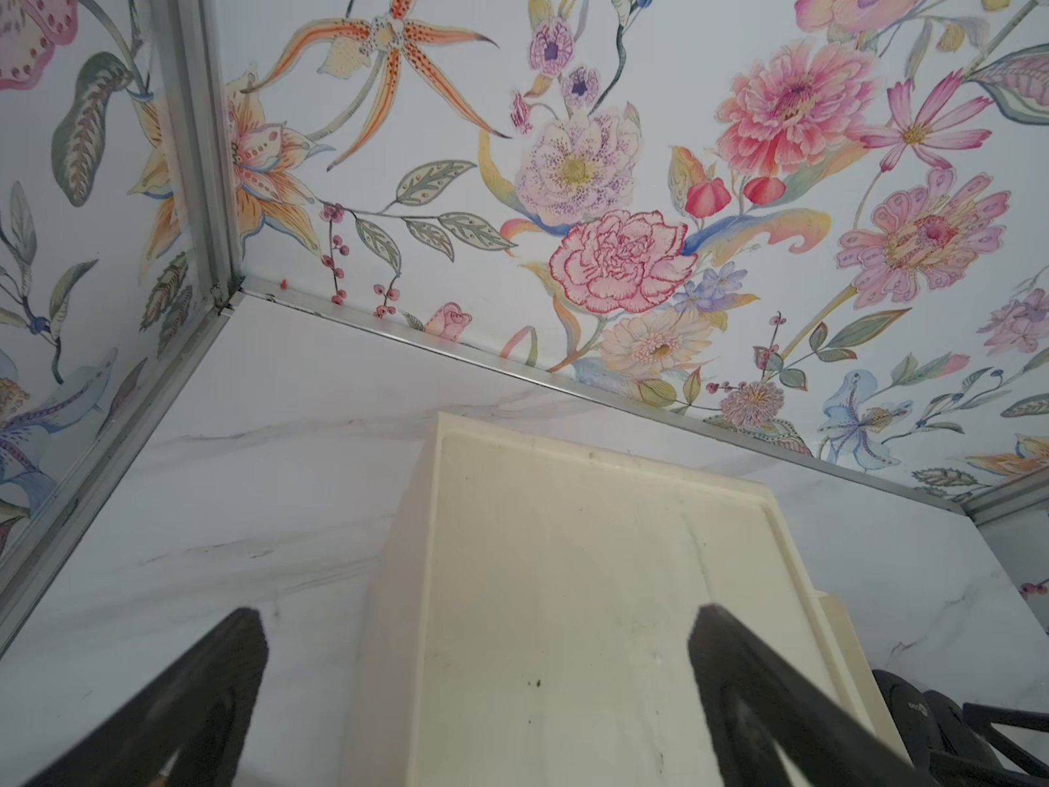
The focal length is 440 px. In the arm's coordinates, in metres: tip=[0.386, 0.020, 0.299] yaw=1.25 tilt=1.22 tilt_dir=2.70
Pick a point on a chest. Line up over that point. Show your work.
Chest: pixel (574, 579)
Spot straight below the gripper: (350, 750)
Offset right in the picture ≈ 0.060 m
Offset up in the picture ≈ 0.039 m
Picture right, in the arm's axes = (cos(yaw), sin(yaw)) = (cos(1.25), sin(1.25)) = (0.315, 0.949)
Picture up, in the arm's axes = (-sin(yaw), cos(yaw)) = (-0.949, 0.315)
Move = offset right * picture right + offset up * picture up = 0.060 * (0.315, 0.949) + 0.039 * (-0.949, 0.315) = (-0.018, 0.069) m
New position = tip + move = (0.386, 0.020) + (-0.018, 0.069) = (0.368, 0.089) m
Length of the move = sqrt((-0.018)^2 + 0.069^2) = 0.071 m
Lined up to begin with (within 0.02 m)? 0.071 >= 0.02, so no
